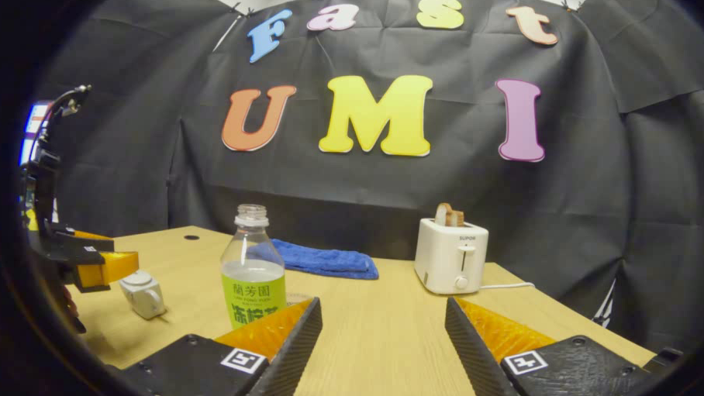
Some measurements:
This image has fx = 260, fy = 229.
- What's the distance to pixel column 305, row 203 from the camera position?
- About 84.5 cm from the camera.
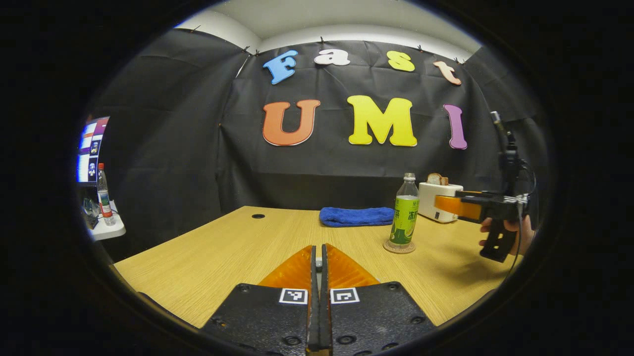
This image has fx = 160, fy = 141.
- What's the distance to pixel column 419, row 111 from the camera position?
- About 58.2 cm from the camera.
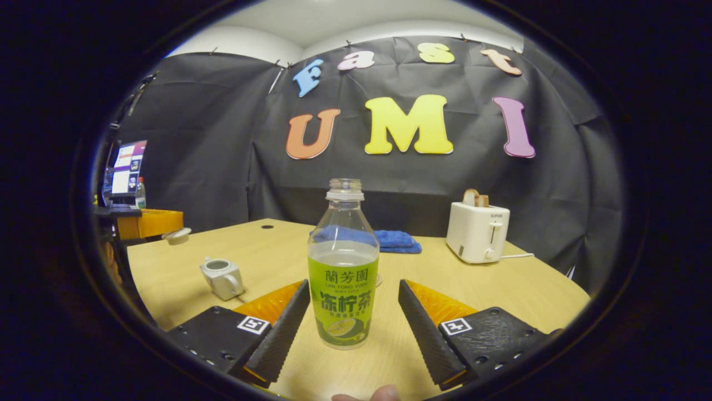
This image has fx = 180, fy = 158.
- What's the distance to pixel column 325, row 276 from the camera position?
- About 13.7 cm from the camera.
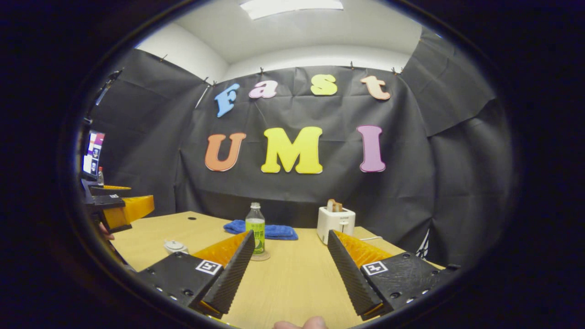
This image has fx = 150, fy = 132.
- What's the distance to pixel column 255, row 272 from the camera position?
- About 34.4 cm from the camera.
